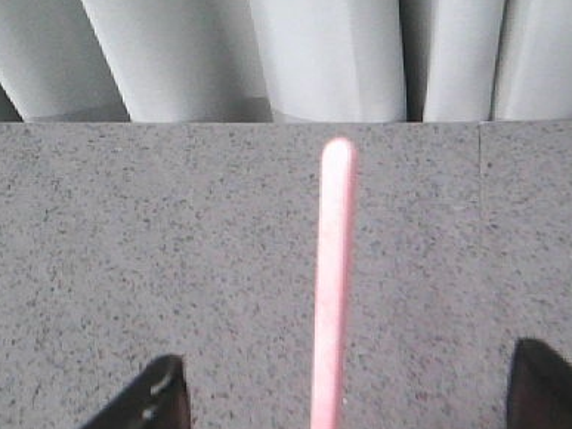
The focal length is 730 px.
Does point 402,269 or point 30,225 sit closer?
point 402,269

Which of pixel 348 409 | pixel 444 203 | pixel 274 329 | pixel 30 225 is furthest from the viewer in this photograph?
pixel 30 225

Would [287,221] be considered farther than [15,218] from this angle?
No

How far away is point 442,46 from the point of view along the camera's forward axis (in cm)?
40.8

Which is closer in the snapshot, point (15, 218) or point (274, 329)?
point (274, 329)

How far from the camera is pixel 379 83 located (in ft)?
1.430

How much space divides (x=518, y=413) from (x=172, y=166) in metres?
0.376

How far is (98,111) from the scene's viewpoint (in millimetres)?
536

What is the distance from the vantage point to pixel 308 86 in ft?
1.490

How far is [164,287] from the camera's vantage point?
40.6 cm

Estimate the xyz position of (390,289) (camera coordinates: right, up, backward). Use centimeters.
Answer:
(5.5, -3.9, -38.0)

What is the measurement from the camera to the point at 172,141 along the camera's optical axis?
47.5 centimetres

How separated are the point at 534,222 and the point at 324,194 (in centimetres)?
25.4

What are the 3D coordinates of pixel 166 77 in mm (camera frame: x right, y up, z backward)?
(-75, 87, -468)

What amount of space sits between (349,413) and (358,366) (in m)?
0.024

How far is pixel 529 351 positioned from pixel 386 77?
345 mm

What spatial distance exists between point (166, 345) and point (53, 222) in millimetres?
119

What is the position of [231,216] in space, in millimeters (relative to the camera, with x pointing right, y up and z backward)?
(-32, -1, -429)

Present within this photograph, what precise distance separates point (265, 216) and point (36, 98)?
19.9cm

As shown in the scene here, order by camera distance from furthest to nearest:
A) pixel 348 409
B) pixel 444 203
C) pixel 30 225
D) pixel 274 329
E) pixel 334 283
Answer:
pixel 30 225, pixel 444 203, pixel 274 329, pixel 348 409, pixel 334 283

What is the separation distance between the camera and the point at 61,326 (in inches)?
15.79

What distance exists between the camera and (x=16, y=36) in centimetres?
47.8

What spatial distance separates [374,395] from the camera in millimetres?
345
